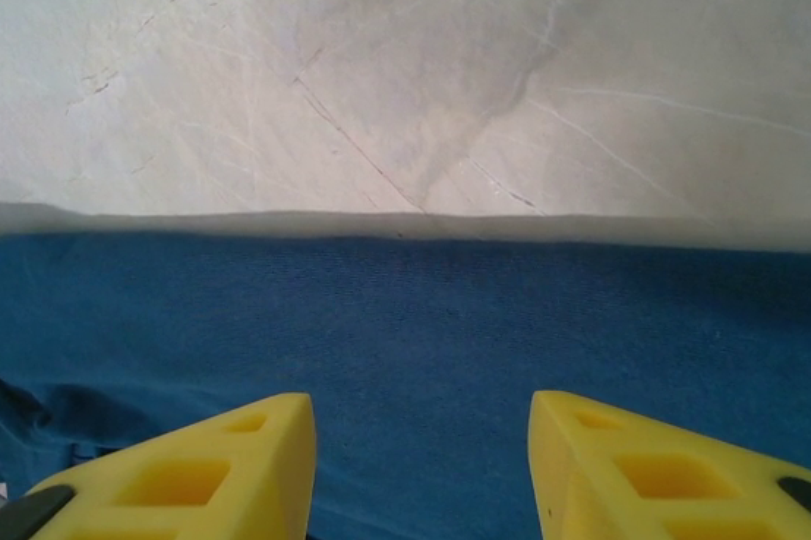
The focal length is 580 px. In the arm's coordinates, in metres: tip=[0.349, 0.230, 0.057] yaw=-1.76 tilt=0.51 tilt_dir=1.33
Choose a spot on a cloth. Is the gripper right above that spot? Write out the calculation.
Cloth: pixel (97, 343)
Going straight down, the gripper lands at: (514, 291)
Offset right in the picture: about -0.159 m
Offset up in the picture: about -0.066 m
Picture right, in the arm's axes = (cos(yaw), sin(yaw)) = (cos(-1.76), sin(-1.76)) = (-0.188, -0.982)
Picture up, in the arm's axes = (-sin(yaw), cos(yaw)) = (0.982, -0.188)
Move = offset right * picture right + offset up * picture up = -0.159 * (-0.188, -0.982) + (-0.066) * (0.982, -0.188) = (-0.035, 0.169) m
Goal = tip + move = (0.349, 0.230) + (-0.035, 0.169) = (0.314, 0.399) m
Length of the move = sqrt((-0.035)^2 + 0.169^2) = 0.173 m
Lined up (within 0.02 m)? 0.173 >= 0.02, so no
